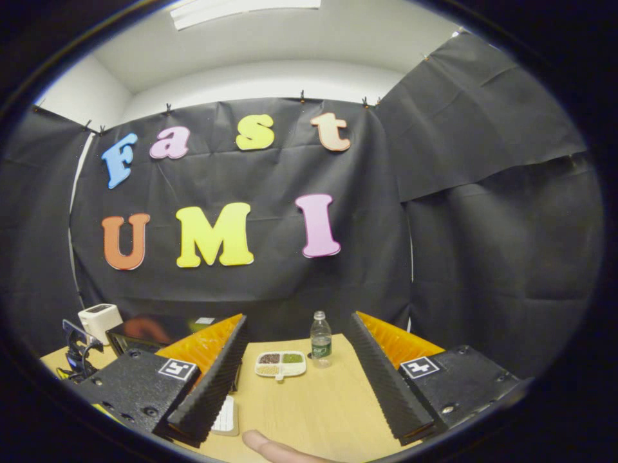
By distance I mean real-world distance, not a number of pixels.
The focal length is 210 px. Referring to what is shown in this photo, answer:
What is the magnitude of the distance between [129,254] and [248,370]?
0.792 metres

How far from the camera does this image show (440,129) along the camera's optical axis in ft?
2.092

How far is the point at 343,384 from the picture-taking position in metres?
0.408

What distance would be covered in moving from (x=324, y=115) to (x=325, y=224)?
2.292 feet

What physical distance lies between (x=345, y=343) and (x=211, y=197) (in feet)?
2.897

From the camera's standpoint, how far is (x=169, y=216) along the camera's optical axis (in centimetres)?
77.5

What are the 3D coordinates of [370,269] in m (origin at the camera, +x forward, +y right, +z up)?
(0.940, 0.294, -0.203)

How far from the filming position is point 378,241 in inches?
37.54

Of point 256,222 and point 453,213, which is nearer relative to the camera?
point 453,213

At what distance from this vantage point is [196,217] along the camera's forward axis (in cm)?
80.1

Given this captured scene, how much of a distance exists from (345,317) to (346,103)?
1365mm

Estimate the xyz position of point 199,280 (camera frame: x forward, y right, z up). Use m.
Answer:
(0.786, -0.472, -0.240)

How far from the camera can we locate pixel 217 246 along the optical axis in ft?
2.691

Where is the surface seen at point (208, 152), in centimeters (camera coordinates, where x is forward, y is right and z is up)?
(84.1, -46.8, 43.8)

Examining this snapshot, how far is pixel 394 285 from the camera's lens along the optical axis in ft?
3.084

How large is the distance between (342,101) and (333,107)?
103 mm

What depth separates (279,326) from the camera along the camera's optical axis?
0.837m

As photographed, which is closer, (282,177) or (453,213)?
(453,213)

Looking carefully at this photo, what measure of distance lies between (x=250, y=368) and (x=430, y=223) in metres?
0.954

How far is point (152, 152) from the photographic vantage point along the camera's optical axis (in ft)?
2.472
